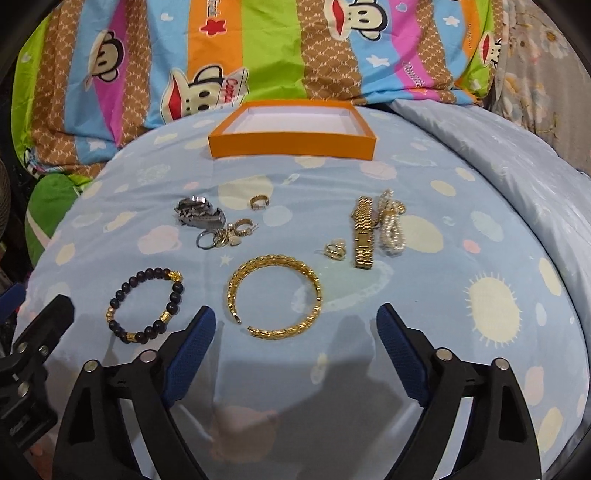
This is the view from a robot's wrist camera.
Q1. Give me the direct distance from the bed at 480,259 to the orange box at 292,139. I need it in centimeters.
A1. approx. 23.6 centimeters

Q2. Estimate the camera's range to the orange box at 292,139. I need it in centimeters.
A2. approx. 24.7 centimeters

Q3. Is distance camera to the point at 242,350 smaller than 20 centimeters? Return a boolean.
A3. true

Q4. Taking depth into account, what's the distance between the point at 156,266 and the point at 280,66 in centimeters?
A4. approx. 51.2 centimeters

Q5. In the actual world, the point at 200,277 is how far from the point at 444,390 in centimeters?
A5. approx. 15.4 centimeters

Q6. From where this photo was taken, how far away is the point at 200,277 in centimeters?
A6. approx. 15.1 centimeters

